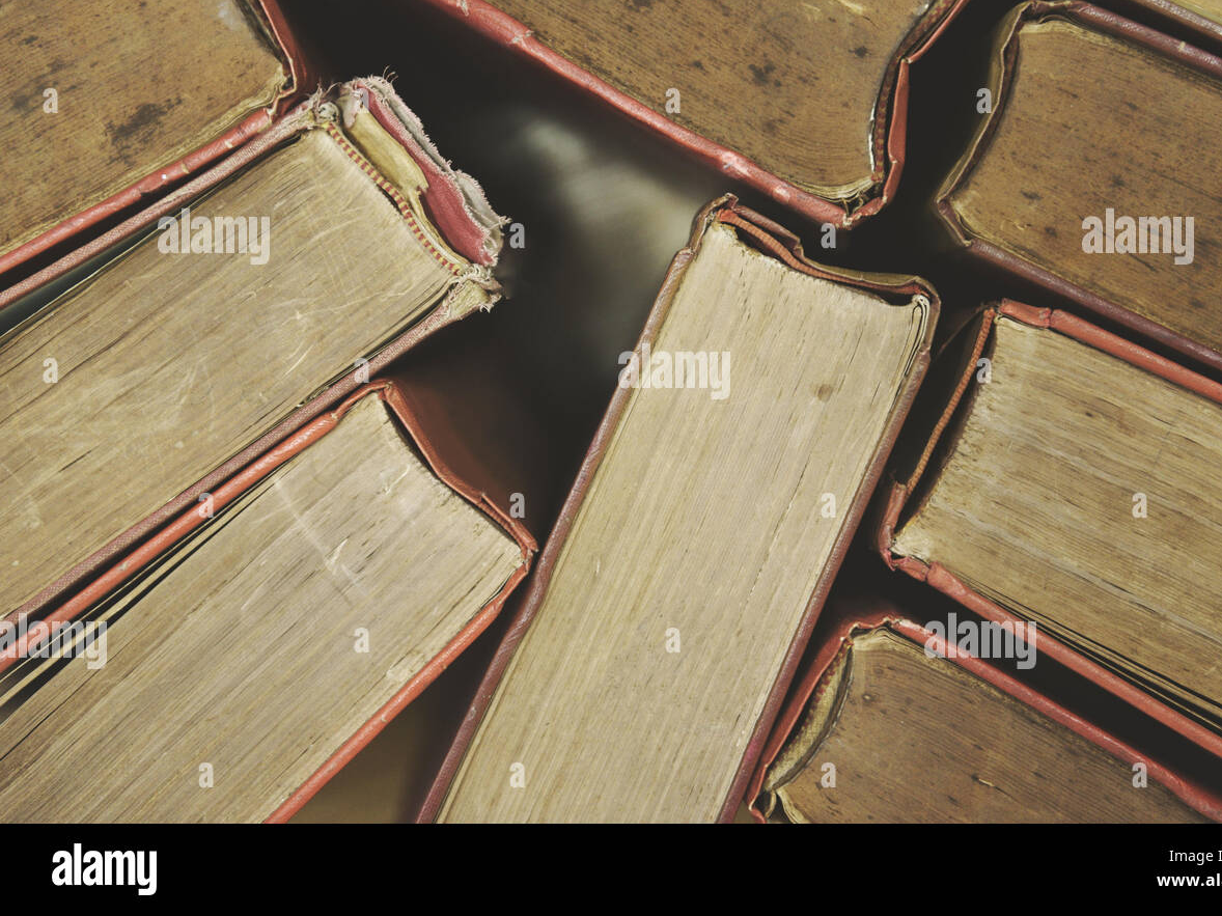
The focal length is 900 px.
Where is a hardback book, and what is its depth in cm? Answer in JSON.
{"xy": [692, 535], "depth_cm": 20.0}
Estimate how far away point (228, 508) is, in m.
0.192
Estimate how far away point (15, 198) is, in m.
0.187
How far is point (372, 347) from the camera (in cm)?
19.3
